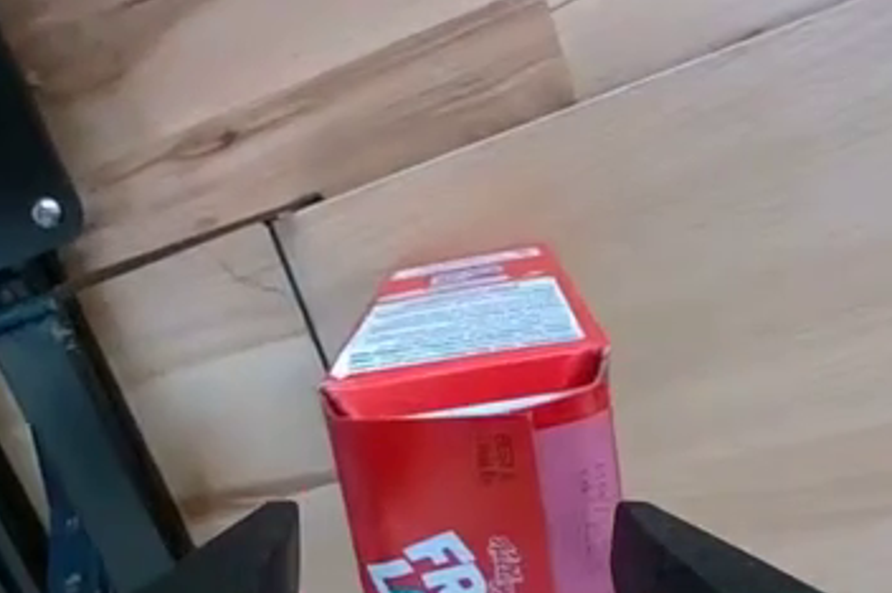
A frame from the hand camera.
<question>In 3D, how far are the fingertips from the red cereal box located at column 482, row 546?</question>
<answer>~0.4 cm</answer>
